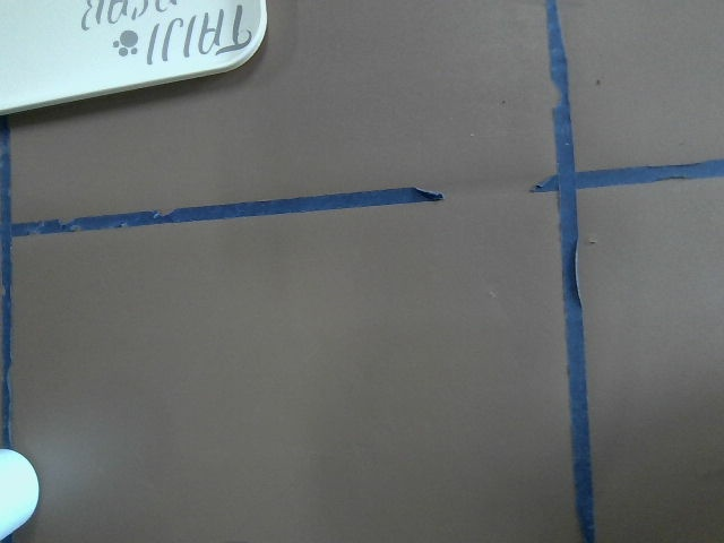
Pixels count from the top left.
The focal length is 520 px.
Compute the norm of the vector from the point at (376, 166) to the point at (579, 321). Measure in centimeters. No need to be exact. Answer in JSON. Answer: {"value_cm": 16}
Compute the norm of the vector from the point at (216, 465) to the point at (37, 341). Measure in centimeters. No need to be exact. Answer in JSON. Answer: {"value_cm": 16}
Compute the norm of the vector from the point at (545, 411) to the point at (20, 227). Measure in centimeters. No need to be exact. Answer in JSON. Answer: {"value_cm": 39}
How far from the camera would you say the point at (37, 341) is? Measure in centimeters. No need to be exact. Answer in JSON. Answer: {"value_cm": 38}
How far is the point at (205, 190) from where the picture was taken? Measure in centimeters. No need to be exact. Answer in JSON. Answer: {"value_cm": 36}
